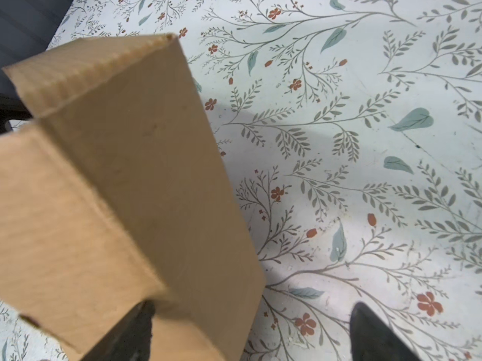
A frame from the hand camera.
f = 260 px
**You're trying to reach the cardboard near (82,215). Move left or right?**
left

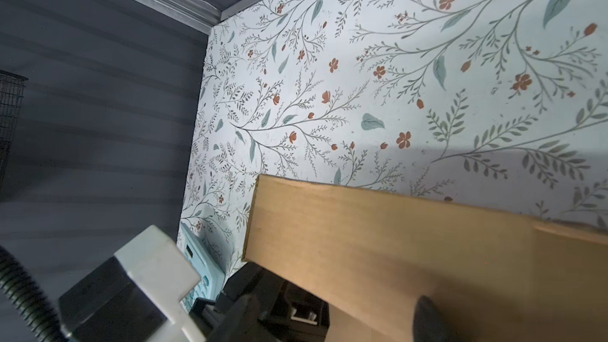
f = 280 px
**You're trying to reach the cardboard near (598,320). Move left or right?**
right

